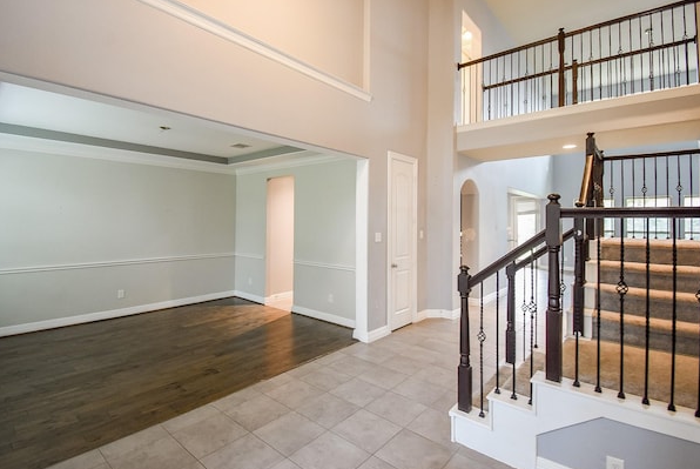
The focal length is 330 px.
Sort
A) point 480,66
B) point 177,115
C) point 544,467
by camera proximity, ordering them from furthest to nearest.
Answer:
point 480,66 → point 177,115 → point 544,467

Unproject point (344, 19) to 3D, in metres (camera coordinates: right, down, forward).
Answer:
(-0.06, -2.51, 3.84)

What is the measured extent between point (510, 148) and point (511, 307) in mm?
2955

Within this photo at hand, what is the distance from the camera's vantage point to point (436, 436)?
230 centimetres

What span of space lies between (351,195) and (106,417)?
355 centimetres

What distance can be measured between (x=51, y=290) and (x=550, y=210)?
20.2 ft

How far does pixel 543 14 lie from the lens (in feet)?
22.5

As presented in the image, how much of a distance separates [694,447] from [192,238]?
6592mm

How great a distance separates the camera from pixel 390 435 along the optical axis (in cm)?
233

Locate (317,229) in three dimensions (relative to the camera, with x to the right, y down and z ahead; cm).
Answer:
(-51, -8, 529)

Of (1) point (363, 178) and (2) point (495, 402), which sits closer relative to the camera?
(2) point (495, 402)

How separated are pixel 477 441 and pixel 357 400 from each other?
39.7 inches

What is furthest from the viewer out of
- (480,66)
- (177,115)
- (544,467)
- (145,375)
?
(480,66)

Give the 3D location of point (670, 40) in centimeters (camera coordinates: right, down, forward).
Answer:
(757, -459, 764)

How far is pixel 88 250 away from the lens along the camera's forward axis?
509cm

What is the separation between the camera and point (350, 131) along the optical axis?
3.81m

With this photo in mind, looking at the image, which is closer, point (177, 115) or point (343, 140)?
point (177, 115)

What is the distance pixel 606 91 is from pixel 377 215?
9.79m

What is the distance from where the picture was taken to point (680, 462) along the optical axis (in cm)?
152

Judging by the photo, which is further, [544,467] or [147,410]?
[147,410]

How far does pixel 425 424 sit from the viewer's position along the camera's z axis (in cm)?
244

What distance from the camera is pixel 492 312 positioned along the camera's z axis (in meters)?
5.51

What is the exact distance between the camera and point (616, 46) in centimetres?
786
